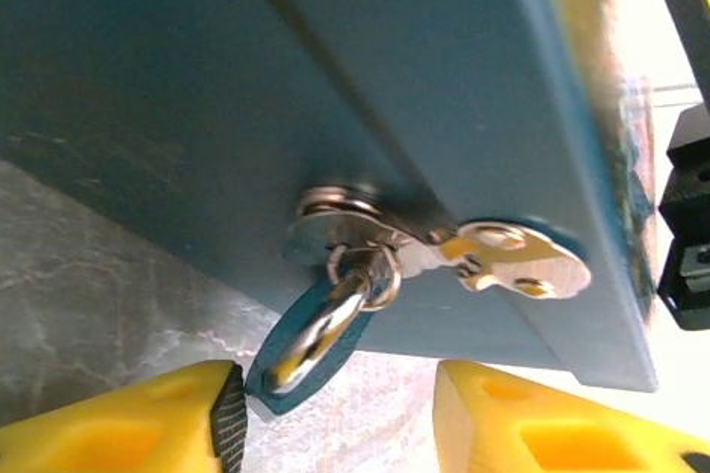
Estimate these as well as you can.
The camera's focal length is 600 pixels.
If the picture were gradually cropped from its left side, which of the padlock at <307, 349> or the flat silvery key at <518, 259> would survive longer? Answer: the flat silvery key
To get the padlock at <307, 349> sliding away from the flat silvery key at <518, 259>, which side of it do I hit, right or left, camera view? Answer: right
